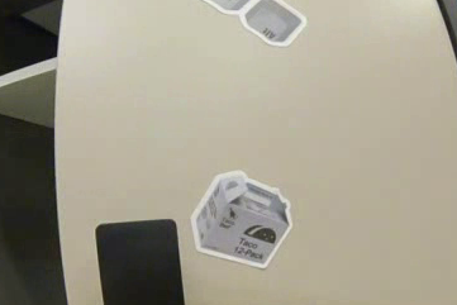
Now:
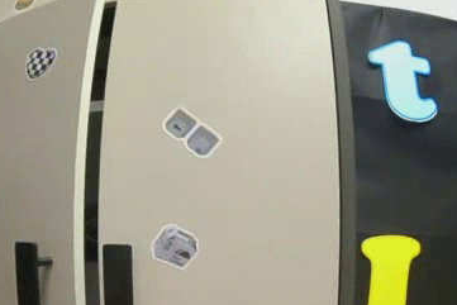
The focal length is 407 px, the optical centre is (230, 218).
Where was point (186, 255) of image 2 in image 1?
[268, 234]
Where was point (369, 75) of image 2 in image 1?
hidden
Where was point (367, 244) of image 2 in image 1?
hidden
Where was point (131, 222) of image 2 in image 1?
[170, 188]
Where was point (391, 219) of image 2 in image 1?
out of view
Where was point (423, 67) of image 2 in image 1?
out of view
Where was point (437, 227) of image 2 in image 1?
out of view
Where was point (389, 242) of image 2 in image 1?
out of view
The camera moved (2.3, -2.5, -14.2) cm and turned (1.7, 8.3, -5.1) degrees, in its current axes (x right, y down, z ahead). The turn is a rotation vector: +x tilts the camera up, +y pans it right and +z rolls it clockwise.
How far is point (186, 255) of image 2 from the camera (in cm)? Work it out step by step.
In image 1: (268, 234)
Lens distortion: too large to triangulate
Depth ≈ 41.4 cm
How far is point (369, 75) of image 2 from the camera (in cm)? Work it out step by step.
In image 1: hidden, so can't triangulate
Depth ≈ 105.7 cm
